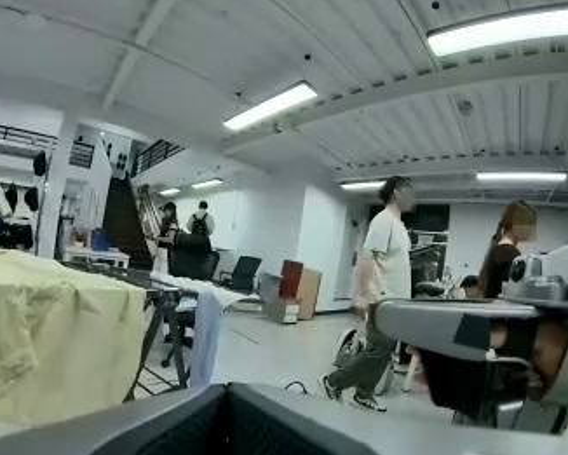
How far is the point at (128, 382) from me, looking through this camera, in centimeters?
48.7 cm from the camera.
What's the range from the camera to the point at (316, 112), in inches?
It's 123.3 in away.
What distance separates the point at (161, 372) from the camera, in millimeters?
It's 1664 mm away.
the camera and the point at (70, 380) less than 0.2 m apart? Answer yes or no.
No
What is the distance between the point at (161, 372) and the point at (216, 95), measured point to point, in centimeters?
They're about 312.6 cm apart.
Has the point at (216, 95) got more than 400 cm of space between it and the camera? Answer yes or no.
No
